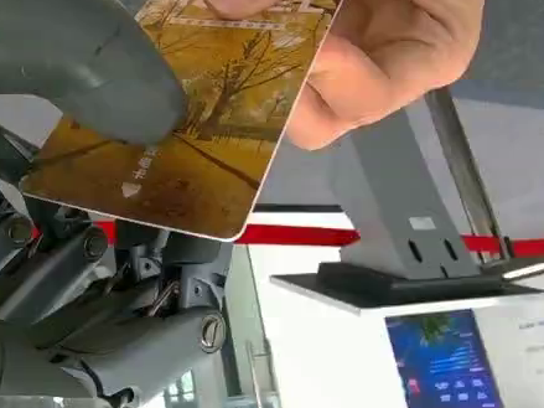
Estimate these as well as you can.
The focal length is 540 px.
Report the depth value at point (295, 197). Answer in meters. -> 3.6
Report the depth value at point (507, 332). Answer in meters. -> 6.7
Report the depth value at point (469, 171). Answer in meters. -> 1.8
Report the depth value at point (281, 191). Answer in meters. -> 3.4
